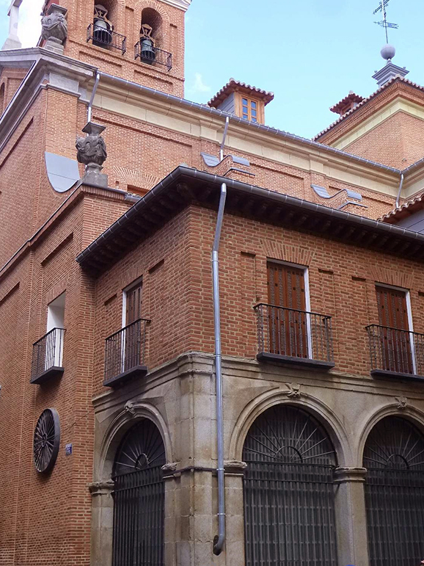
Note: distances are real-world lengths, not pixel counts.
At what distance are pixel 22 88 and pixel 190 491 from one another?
44.8ft

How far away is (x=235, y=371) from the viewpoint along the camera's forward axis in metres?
11.7

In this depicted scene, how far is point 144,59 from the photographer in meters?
23.7

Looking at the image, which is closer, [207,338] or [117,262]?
[207,338]

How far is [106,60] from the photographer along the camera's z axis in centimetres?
2249

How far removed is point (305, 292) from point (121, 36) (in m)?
13.4

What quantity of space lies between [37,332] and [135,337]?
435 cm

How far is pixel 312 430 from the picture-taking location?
1253cm

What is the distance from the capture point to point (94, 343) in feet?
47.5

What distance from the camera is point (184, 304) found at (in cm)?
1188

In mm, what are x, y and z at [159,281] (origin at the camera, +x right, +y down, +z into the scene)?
(-912, -23, 12896)

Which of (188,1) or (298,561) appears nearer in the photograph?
(298,561)

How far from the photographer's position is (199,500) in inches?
418

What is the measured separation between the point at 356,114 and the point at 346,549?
20.8 metres

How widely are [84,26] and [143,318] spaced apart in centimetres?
1291

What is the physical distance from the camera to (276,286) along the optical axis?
1302 cm

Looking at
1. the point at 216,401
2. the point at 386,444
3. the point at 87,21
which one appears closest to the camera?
the point at 216,401

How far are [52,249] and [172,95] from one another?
801 centimetres

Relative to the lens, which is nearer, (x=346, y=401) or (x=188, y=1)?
(x=346, y=401)

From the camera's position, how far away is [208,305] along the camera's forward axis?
11.8 m

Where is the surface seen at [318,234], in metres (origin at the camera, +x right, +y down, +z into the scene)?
(1.98, -0.90, 13.79)

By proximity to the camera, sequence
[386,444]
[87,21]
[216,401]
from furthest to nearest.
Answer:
[87,21]
[386,444]
[216,401]

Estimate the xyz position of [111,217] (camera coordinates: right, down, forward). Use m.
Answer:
(-2.07, -1.34, 15.39)
